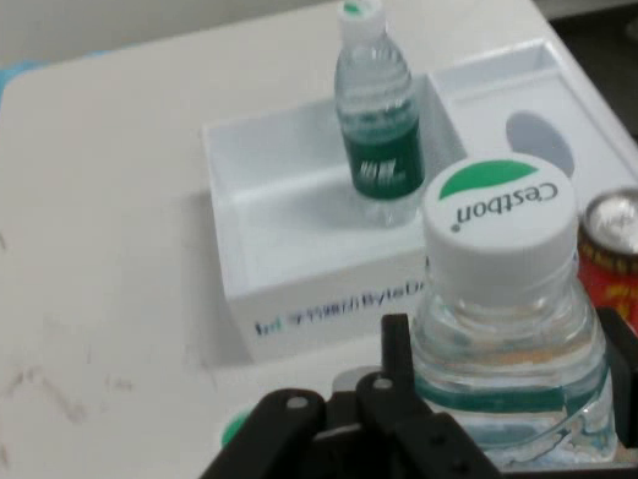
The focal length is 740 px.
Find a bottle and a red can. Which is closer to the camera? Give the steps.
Bottle: pixel (377, 109), depth: about 52.3 cm
Red can: pixel (633, 240), depth: about 42.8 cm
Depths: 42.8 < 52.3
Closer to the camera: red can
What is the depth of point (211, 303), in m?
0.58
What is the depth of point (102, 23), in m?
1.24
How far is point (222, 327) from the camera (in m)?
0.56
